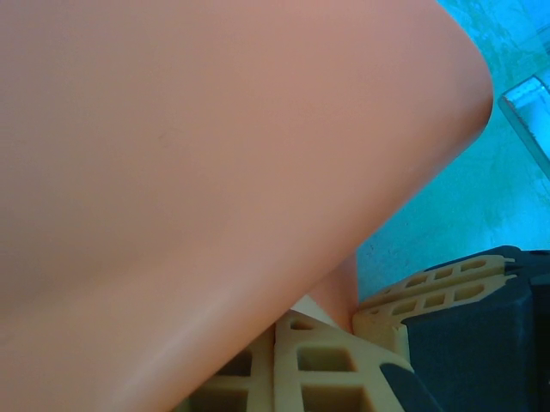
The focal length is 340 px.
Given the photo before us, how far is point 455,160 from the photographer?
238 mm

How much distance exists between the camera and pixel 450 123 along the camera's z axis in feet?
0.28

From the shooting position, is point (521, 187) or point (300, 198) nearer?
point (300, 198)

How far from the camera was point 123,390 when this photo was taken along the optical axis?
0.144ft

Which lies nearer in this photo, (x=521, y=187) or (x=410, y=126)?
(x=410, y=126)

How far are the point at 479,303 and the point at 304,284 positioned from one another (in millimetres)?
73

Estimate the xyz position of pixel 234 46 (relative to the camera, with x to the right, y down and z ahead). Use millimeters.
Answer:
(-7, -30, 64)

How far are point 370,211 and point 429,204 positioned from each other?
0.16 metres

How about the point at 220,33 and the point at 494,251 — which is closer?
the point at 220,33

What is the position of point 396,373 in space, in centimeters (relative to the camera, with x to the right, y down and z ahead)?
(2.3, 3.1, 6.0)

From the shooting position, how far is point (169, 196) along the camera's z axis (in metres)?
0.05

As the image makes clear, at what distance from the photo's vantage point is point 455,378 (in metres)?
0.10

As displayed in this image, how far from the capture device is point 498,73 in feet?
1.06

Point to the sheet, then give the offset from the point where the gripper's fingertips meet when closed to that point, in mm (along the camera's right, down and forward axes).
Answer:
[198, 171], offset (-13, -40, -38)

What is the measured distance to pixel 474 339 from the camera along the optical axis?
0.10 m

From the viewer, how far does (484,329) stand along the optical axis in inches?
3.88
